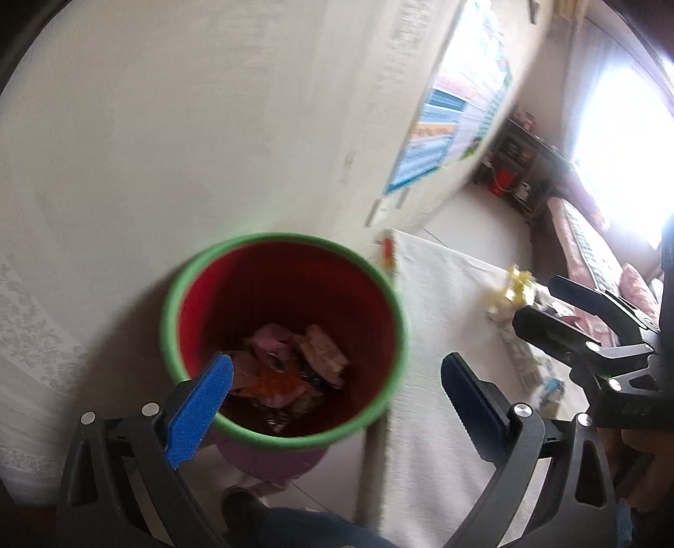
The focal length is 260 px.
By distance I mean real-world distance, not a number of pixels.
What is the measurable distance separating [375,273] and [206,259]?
188mm

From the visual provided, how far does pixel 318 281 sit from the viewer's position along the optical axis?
0.343 meters

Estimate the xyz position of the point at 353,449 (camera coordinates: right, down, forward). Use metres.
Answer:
(0.041, 0.432, 0.580)

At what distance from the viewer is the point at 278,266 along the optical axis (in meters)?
0.330

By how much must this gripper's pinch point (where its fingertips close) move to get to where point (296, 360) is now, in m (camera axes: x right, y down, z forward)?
(-0.062, 0.081, 0.249)

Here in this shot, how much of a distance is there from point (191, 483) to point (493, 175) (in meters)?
2.694

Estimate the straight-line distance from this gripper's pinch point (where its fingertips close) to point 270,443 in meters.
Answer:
0.113

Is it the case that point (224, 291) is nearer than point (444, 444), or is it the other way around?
point (444, 444)

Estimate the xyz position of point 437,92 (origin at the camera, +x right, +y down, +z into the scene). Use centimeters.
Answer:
(21.4, -40.9, 41.0)

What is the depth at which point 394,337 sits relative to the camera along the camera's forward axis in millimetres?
256

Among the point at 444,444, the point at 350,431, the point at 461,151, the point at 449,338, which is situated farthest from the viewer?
the point at 461,151

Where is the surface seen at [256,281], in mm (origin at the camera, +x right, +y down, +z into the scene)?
(-109, -3, 336)

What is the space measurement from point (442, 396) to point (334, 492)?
0.477 m

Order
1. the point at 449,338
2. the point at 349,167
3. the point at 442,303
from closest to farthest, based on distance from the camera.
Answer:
the point at 449,338 → the point at 442,303 → the point at 349,167

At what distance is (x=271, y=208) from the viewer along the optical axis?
0.311 meters

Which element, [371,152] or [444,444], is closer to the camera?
[444,444]

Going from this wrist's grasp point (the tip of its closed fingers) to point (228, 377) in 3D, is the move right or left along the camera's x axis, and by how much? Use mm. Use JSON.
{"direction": "left", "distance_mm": 47}

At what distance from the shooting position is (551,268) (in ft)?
3.486

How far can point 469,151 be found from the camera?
3.669 ft

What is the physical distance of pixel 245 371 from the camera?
1.193ft

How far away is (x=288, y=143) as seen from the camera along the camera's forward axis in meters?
0.252

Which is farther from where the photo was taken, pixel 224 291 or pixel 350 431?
pixel 224 291

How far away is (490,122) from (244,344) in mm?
1608

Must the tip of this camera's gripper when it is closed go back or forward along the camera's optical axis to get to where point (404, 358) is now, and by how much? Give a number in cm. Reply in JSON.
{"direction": "forward", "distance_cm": 10.4}

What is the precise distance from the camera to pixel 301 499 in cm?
46.3

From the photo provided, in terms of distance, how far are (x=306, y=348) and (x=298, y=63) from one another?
36.8 cm

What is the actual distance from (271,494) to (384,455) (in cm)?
47.1
